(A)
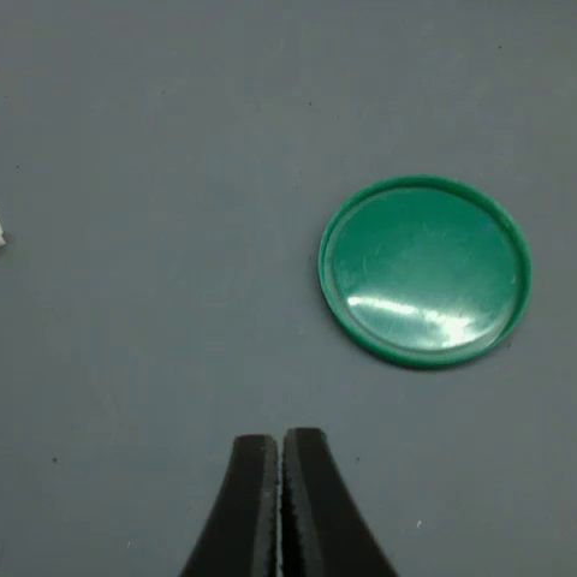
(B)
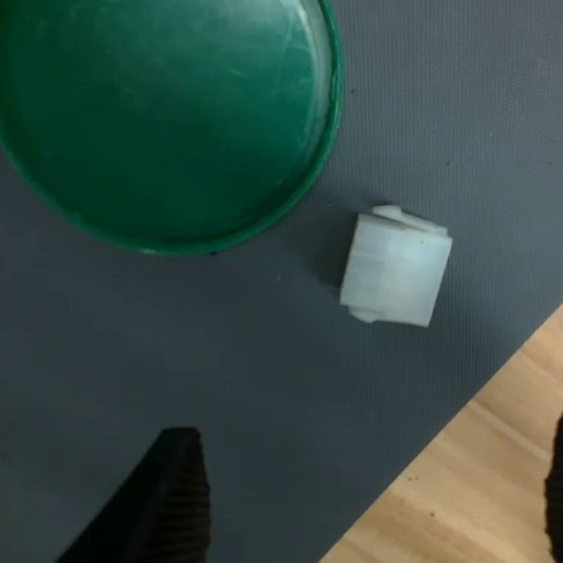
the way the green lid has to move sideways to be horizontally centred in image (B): right.
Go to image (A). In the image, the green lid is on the right.
